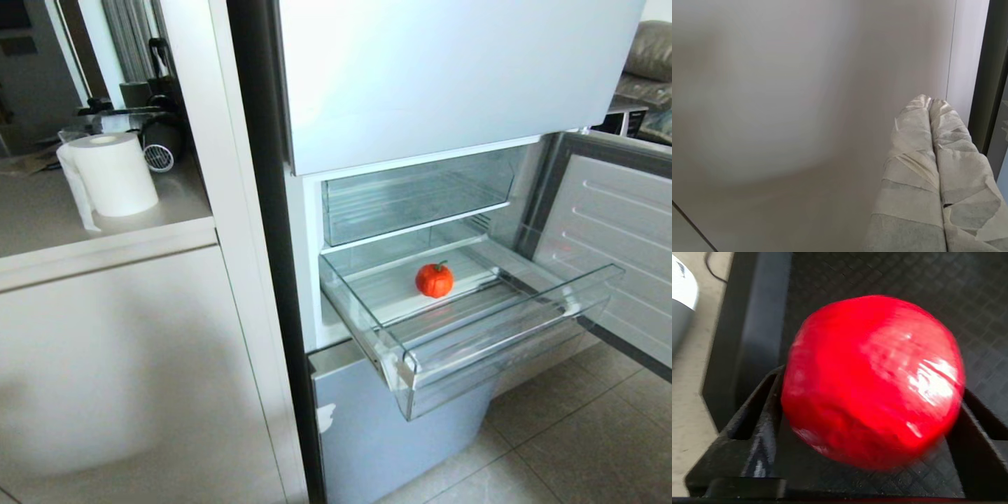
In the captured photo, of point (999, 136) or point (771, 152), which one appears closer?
point (771, 152)

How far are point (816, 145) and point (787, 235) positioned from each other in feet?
0.744

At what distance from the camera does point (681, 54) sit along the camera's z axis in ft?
1.259

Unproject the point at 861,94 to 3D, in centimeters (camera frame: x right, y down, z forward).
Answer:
(3.2, -4.9, 51.3)

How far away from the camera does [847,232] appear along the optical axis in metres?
0.755

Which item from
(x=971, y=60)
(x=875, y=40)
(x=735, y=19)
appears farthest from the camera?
(x=971, y=60)

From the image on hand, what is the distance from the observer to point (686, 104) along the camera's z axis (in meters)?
0.423

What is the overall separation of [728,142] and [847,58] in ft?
0.637

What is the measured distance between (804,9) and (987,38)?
34.2 centimetres

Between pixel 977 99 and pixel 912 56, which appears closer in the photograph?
pixel 912 56

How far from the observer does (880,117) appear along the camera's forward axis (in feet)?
1.847

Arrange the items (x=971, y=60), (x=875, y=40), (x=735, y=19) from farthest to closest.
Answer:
(x=971, y=60) → (x=875, y=40) → (x=735, y=19)

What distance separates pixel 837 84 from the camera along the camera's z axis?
485 mm

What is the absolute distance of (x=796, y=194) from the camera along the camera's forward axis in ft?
1.981

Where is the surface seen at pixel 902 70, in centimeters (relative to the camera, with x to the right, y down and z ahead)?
(9.5, -8.6, 51.5)

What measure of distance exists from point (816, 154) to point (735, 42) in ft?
0.745

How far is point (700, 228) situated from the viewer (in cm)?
56.5

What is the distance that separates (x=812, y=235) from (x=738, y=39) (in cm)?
44.6

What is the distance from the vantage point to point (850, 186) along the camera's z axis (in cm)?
65.1

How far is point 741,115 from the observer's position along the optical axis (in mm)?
460

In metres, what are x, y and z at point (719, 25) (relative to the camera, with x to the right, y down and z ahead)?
(-0.124, -0.105, 0.378)

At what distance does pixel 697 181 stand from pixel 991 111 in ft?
1.727
